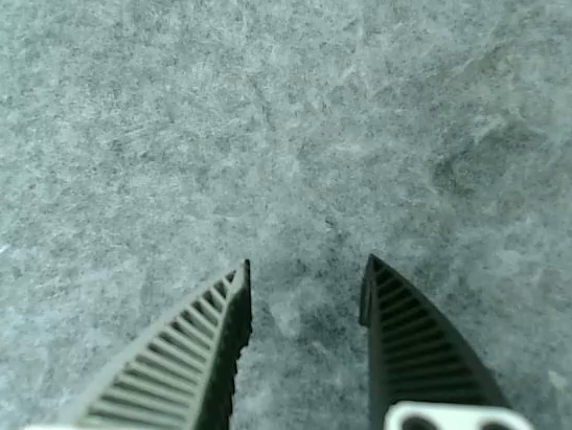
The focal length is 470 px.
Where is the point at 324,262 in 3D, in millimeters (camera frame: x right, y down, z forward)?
(12, 14, 144)

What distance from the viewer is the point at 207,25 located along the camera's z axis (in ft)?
0.537

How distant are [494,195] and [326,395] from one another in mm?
80

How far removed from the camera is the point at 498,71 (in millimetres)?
155

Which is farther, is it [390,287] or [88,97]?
[88,97]

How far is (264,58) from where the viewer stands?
6.28 inches

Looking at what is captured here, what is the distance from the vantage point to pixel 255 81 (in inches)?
6.21

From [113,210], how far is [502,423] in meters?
0.123

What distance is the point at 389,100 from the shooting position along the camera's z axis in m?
0.154

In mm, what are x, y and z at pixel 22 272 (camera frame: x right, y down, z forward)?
(-81, 18, 149)

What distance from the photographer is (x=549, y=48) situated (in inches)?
6.17

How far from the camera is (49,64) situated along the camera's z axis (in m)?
0.163

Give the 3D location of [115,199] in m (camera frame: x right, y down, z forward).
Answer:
(-0.054, -0.005, 0.152)

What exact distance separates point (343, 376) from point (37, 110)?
0.130 m

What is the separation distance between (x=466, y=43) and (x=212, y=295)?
11.9cm

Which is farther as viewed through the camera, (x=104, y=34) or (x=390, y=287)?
(x=104, y=34)

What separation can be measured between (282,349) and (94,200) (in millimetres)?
76

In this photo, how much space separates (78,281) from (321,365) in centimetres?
7.8

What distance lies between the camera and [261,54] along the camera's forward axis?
0.160 m

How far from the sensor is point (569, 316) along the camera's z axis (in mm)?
137
